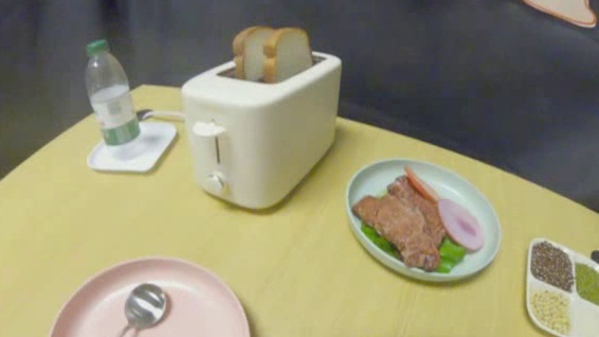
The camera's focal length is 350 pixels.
The actual distance between the bench at (290, 284) and the surface at (279, 135) is close to 182 mm.
The actual distance between the surface at (134, 137) and the surface at (54, 261) is close to 253 mm.
The actual distance between the surface at (505, 196) and the surface at (455, 308) is close to 258 mm.
The actual distance between the surface at (393, 331) and the surface at (153, 336) is close to 240 mm.
